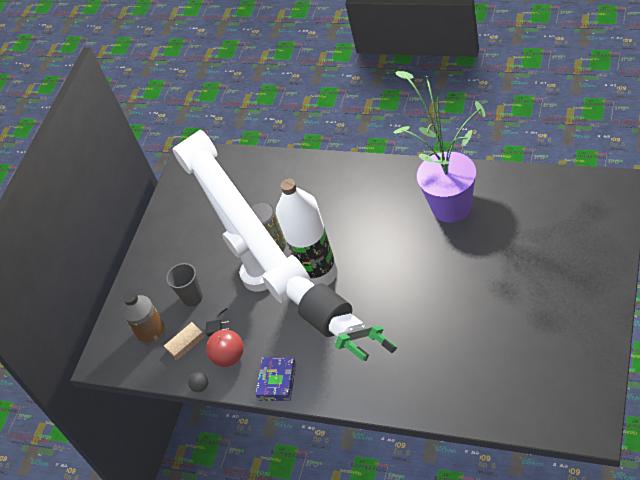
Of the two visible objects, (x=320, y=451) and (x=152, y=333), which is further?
(x=320, y=451)

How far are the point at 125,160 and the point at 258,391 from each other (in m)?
0.853

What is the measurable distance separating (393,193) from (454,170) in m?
0.199

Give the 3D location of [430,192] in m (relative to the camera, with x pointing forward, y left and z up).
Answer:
(2.231, -0.242, 0.104)

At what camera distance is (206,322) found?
2.265 meters

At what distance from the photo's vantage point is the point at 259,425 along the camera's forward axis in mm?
3040

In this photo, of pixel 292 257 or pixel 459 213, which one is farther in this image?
pixel 459 213

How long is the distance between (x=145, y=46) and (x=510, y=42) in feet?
4.916

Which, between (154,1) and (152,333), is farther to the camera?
(154,1)

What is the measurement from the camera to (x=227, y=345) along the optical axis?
84.70 inches

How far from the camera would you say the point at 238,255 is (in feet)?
7.197

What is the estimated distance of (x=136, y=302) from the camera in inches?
86.06

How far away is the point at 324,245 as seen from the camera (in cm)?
219.2

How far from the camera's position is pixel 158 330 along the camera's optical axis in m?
2.256

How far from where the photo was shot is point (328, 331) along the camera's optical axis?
6.058 ft

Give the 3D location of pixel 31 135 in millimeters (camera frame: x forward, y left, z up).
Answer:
(4036, 1143, 414)

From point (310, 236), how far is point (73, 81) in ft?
2.368
